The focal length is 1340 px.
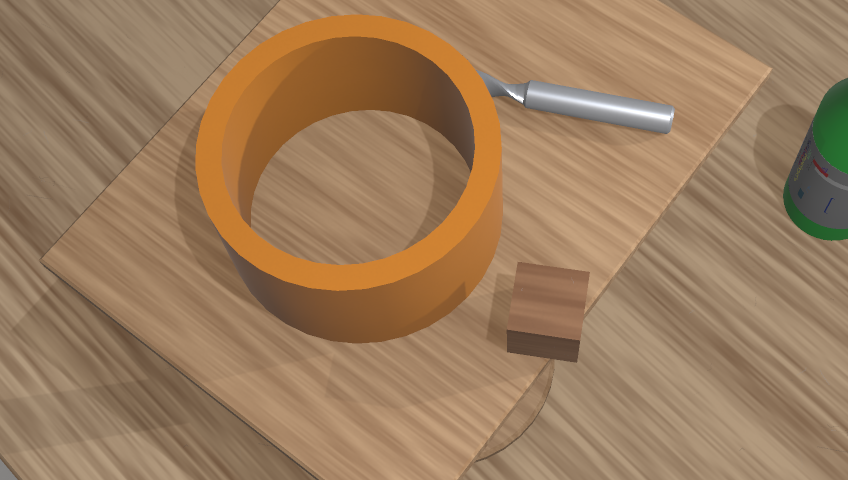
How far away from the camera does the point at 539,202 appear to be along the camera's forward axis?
0.442 meters

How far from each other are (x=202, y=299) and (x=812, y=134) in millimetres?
307

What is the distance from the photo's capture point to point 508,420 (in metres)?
0.628

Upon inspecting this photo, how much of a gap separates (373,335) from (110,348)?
280 millimetres

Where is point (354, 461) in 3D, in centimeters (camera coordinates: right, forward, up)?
(-2.1, 41.2, -6.8)

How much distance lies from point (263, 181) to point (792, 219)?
0.319 meters

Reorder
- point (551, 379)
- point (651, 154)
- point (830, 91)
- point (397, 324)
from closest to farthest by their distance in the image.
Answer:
point (397, 324) → point (651, 154) → point (830, 91) → point (551, 379)

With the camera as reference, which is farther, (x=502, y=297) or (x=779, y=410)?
(x=779, y=410)

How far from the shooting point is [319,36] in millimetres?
416

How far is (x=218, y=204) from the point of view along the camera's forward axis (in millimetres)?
396

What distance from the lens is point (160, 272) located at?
1.446 feet

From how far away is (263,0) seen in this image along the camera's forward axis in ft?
2.413

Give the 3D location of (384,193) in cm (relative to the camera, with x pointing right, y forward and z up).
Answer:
(-1.3, 44.7, 1.5)

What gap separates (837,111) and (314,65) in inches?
10.36

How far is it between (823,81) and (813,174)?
0.097 metres

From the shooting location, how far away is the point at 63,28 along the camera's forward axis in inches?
28.99

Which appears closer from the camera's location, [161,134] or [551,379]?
[161,134]

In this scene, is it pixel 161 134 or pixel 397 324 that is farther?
pixel 161 134

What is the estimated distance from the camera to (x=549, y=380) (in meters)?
0.635

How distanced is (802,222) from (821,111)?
8.2 cm

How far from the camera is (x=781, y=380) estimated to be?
63.6 cm

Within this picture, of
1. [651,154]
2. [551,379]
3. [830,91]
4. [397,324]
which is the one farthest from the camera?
[551,379]

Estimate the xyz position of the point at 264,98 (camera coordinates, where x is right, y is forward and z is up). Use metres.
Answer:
(-0.050, 0.425, 0.045)
